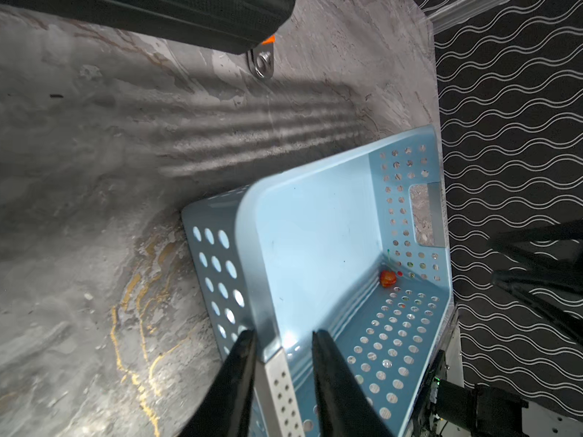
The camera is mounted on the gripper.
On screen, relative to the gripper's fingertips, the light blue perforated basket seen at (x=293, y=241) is higher.
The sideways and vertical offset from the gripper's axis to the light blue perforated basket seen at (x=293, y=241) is 0.5 centimetres right and 3.7 centimetres down.
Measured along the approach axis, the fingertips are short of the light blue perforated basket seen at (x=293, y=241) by 12.5 centimetres.
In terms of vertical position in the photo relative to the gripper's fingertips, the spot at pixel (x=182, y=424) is further down.
